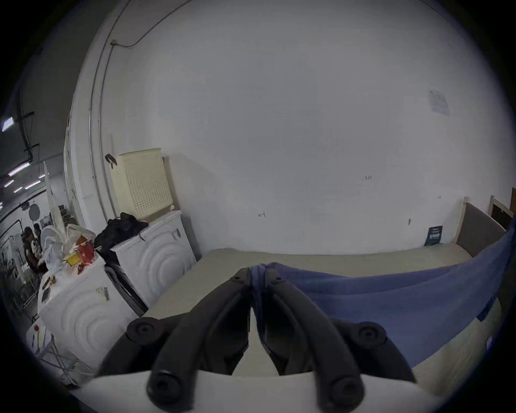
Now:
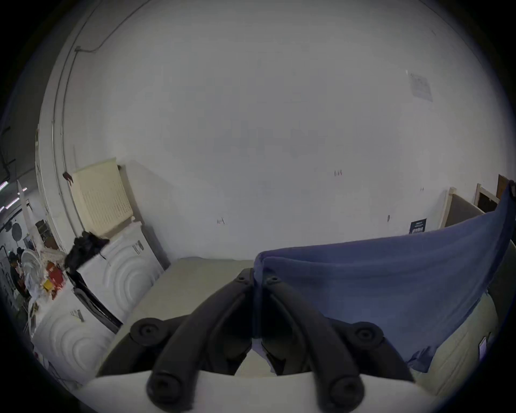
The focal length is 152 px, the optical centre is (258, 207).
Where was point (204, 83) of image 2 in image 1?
[256, 88]
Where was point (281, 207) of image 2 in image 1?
[320, 205]
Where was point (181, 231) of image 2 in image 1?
[220, 222]
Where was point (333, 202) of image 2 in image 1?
[365, 203]
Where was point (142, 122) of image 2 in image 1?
[190, 117]
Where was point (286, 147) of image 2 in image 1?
[328, 152]
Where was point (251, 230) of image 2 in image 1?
[290, 225]
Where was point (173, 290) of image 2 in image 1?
[209, 277]
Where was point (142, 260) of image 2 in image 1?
[179, 247]
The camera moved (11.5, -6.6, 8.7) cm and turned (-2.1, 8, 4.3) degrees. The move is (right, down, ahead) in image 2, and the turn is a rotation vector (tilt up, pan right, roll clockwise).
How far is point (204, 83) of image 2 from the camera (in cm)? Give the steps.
Same point in image 1: (256, 88)
Lens distortion: too large to triangulate
Estimated depth ≈ 57.8 cm
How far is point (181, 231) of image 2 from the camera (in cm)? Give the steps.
Same point in image 1: (220, 222)
Lens distortion: too large to triangulate
Estimated depth ≈ 97.2 cm
